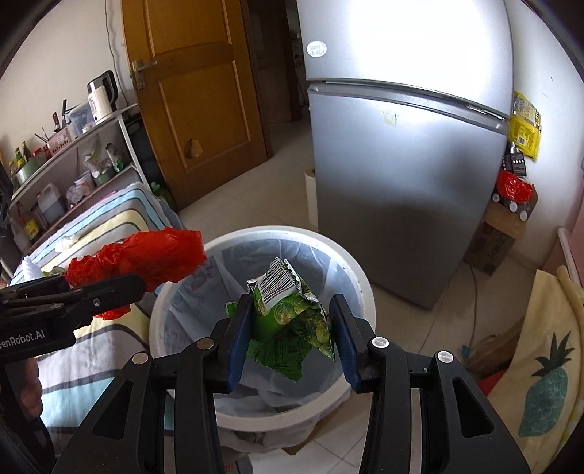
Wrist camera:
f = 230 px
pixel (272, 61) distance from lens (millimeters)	1979
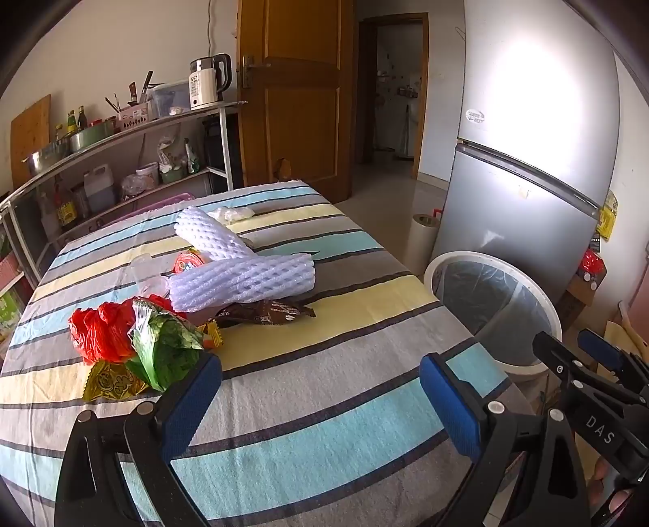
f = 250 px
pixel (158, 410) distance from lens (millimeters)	62
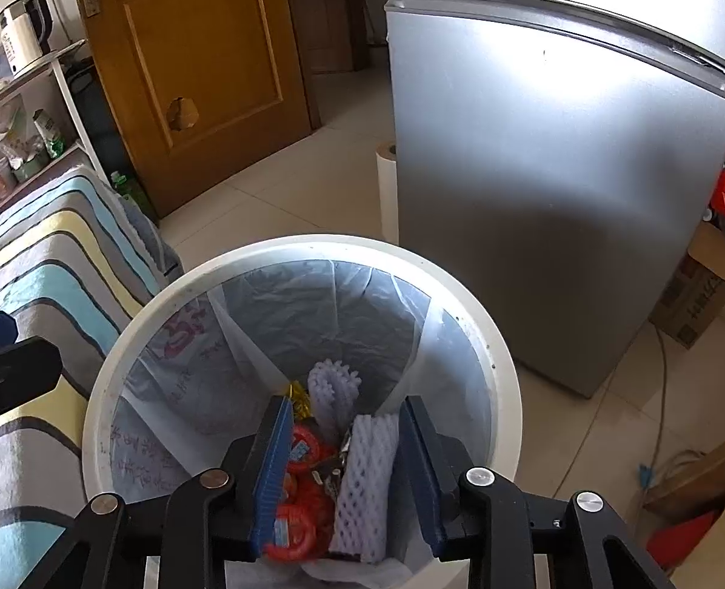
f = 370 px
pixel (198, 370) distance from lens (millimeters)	262
